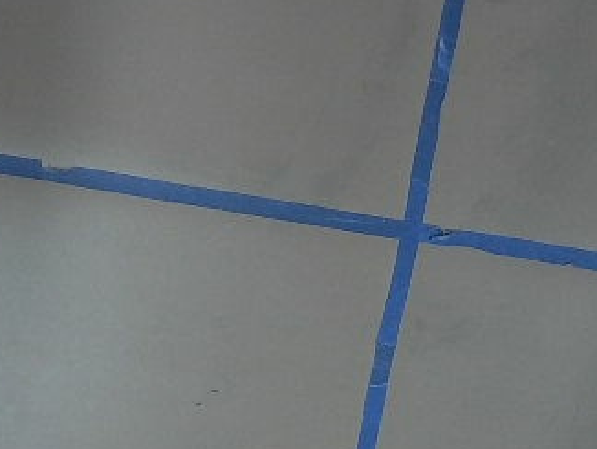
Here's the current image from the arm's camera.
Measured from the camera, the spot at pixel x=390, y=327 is 457mm away.
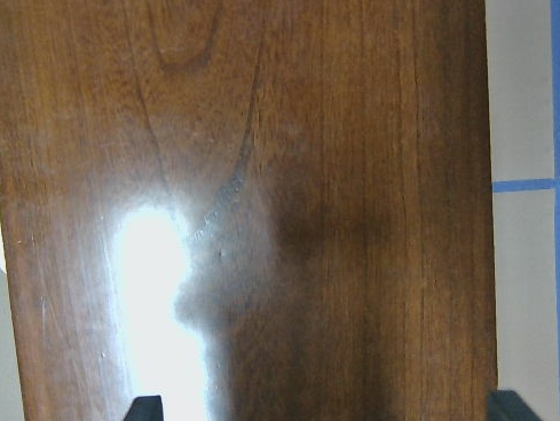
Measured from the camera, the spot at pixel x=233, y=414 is 293mm away.
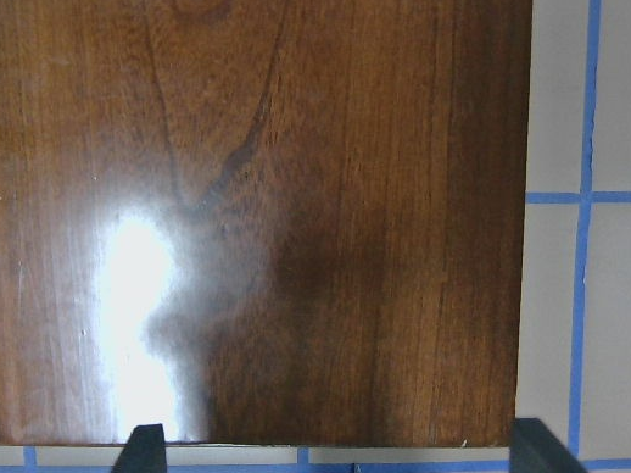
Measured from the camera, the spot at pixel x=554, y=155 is 496mm away.
